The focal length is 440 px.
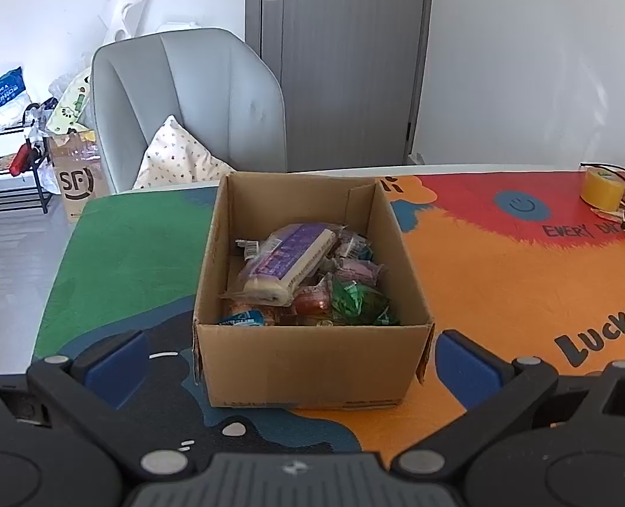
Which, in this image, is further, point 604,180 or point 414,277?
point 604,180

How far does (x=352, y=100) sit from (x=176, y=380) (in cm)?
190.7

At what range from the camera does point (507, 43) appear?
1.324 metres

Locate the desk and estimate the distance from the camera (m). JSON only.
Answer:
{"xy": [505, 260], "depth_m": 0.498}

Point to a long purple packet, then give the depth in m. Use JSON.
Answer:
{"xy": [288, 257], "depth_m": 0.359}

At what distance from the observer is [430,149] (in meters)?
2.036

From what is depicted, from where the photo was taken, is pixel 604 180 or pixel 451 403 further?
pixel 604 180

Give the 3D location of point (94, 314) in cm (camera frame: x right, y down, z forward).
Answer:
(-21.0, 6.1, 38.5)

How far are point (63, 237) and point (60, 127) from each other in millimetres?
484

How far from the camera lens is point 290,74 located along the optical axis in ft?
6.174

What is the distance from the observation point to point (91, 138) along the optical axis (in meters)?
1.506

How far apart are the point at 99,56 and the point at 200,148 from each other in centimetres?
30.7

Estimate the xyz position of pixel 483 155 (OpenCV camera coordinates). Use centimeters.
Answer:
(67.4, -37.6, 160.6)

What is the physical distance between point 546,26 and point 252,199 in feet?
4.066

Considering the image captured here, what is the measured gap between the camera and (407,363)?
0.284 m

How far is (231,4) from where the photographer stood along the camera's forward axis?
1629 millimetres

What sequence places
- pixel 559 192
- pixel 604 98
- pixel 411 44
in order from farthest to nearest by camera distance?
pixel 411 44
pixel 604 98
pixel 559 192

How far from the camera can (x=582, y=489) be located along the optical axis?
46 mm

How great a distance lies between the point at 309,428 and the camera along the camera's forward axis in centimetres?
31.2

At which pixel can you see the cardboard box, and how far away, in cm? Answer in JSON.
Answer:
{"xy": [312, 365], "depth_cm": 27.9}
